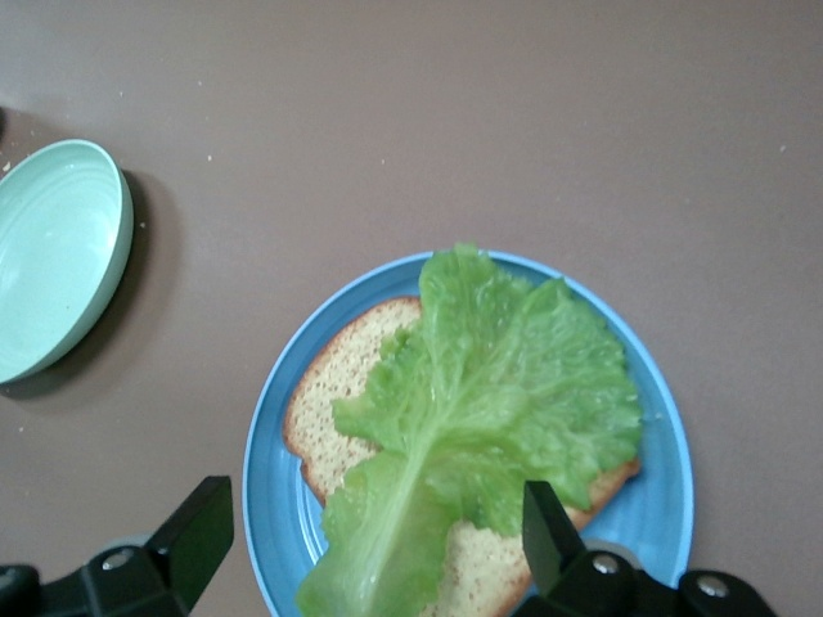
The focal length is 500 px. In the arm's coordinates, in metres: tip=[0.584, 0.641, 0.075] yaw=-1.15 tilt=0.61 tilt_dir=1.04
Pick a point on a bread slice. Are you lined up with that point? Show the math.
Bread slice: pixel (337, 387)
Spot straight below the gripper: (409, 492)
Gap right in the image ≈ -0.047 m
Gap up in the image ≈ 0.049 m
Image right, in the arm's axes = (cos(yaw), sin(yaw)) = (cos(-1.15), sin(-1.15)) = (0.408, -0.913)
Image up, in the arm's axes = (-sin(yaw), cos(yaw)) = (0.913, 0.408)
Move = gap right × image right + gap up × image up = -0.047 × (0.408, -0.913) + 0.049 × (0.913, 0.408) = (0.026, 0.063) m
Target = tip + move = (0.584, 0.641) + (0.026, 0.063) = (0.610, 0.704) m
Length of the move = √(0.026² + 0.063²) = 0.068 m
Lined up (within 0.02 m)? 0.068 ≥ 0.02, so no
